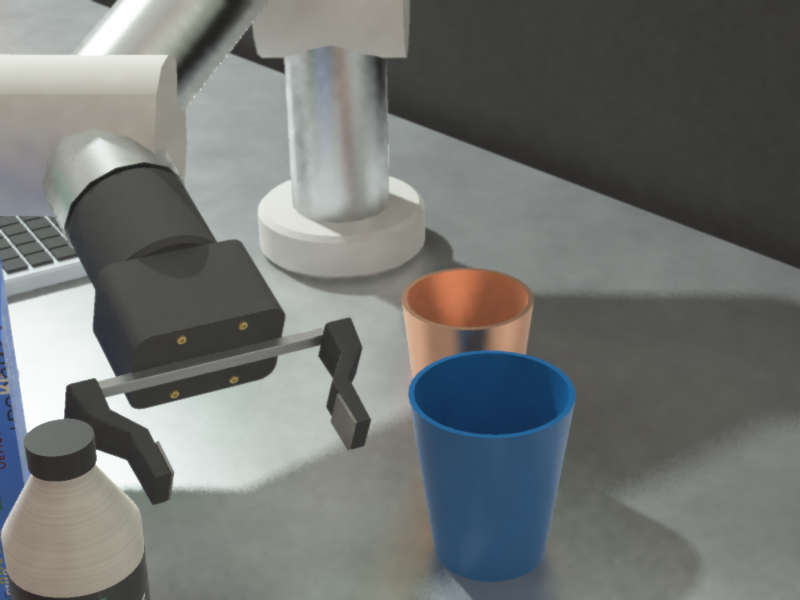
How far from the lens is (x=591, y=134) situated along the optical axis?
4.256 ft

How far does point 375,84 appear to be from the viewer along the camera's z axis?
112.3cm

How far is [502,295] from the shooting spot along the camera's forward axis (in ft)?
3.055

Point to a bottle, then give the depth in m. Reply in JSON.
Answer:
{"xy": [72, 524], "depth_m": 0.685}

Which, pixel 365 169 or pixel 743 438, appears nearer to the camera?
pixel 743 438

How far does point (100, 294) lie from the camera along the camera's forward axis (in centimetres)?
82.4

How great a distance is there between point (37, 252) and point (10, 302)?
5.2 centimetres

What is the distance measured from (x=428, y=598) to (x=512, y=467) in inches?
3.57

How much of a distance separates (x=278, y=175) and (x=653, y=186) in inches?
12.20

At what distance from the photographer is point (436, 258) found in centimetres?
118.3

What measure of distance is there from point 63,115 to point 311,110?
0.878ft

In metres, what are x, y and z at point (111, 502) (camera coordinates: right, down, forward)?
(-0.127, 0.089, 0.698)

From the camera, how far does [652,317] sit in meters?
1.097

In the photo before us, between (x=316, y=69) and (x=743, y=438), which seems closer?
(x=743, y=438)

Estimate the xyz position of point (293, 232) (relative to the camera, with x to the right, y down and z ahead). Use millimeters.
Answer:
(-77, -49, 1148)

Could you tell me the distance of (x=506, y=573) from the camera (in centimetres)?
84.1

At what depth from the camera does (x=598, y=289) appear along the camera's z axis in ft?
3.722

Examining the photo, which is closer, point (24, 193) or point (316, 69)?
point (24, 193)
